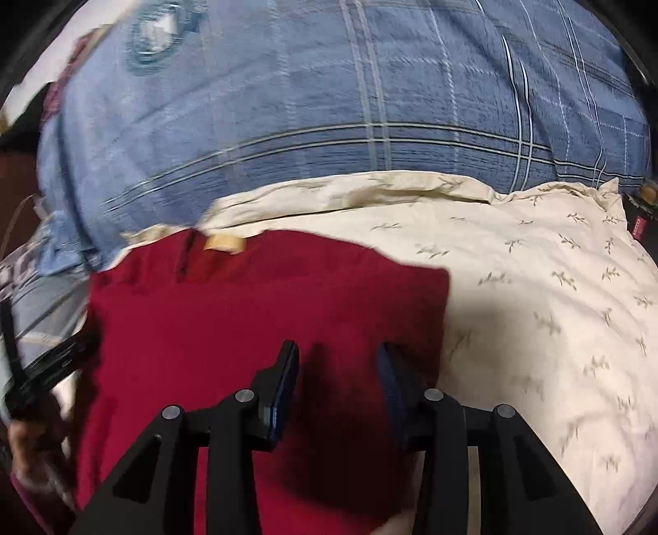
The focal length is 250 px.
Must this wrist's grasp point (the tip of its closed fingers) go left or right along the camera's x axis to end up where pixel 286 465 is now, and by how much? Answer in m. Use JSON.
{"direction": "left", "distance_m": 0.022}

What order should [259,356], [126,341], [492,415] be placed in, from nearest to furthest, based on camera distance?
[492,415] < [259,356] < [126,341]

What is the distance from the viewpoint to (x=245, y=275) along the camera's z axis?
199mm

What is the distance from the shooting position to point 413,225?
0.655 ft

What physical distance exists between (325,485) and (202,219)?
0.959 ft

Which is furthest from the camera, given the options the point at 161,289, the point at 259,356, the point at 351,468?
the point at 161,289

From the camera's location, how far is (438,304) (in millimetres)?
135

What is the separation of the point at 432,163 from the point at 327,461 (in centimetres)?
23.5

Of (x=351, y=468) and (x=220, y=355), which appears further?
(x=220, y=355)

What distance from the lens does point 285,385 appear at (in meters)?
0.09

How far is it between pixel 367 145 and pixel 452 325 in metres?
0.17

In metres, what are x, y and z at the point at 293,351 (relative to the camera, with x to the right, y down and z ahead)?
(-0.017, 0.031, 0.107)

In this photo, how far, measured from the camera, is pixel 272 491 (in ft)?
0.28

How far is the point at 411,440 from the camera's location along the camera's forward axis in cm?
6.3

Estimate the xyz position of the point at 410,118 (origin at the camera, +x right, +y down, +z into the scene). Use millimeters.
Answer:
(68, -140, 181)

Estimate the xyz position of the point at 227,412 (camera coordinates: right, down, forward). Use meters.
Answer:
(-0.033, 0.041, 0.067)

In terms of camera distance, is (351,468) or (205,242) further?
(205,242)

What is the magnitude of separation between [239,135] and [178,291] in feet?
0.54

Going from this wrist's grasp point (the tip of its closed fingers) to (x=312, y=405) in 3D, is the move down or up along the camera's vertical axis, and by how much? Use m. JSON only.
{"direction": "down", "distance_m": 0.022}

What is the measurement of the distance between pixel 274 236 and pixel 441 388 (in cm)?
18.1

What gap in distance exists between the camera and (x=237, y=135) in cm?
21.6

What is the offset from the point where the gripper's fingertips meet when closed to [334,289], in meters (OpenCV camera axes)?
(0.000, -0.031, 0.013)

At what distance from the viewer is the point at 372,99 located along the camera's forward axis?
0.585 ft

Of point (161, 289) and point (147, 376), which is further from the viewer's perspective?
point (161, 289)

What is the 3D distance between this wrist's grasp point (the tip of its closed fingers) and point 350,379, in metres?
0.02

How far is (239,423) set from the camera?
6.3cm

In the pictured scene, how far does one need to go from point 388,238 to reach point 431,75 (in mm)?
154
